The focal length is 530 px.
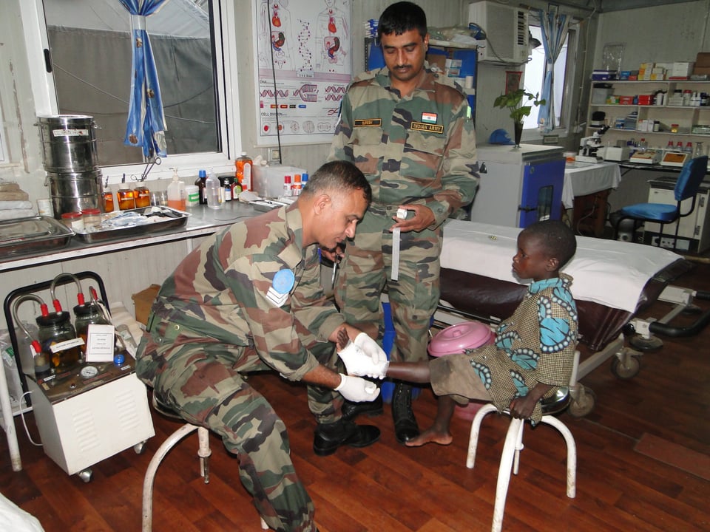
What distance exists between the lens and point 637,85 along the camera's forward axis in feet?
20.0

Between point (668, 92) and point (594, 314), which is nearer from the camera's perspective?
point (594, 314)

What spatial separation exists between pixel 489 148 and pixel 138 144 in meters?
2.69

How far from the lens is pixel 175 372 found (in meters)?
1.49

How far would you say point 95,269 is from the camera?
278cm

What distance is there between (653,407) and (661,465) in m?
0.48

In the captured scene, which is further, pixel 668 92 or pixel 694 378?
pixel 668 92

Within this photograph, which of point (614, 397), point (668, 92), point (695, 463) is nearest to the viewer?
point (695, 463)

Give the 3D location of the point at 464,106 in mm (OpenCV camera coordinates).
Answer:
(458, -672, 2236)

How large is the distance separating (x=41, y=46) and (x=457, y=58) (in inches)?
105

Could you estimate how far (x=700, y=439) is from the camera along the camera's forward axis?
2279mm

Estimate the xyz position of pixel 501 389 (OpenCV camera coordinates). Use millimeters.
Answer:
(482, 408, 1756)

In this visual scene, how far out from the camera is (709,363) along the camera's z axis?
2967mm

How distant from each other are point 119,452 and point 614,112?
6.35 metres

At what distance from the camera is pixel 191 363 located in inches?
59.1

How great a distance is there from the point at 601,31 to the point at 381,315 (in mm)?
5773

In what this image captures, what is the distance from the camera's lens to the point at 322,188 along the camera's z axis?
1500mm

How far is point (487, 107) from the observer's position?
4.95 m

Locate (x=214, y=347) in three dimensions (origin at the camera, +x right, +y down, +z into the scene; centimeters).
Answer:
(-42, 24, 159)

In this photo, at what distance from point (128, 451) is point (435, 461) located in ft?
4.16

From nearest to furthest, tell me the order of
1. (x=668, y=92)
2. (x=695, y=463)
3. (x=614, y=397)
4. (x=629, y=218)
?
(x=695, y=463)
(x=614, y=397)
(x=629, y=218)
(x=668, y=92)

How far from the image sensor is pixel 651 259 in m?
2.48
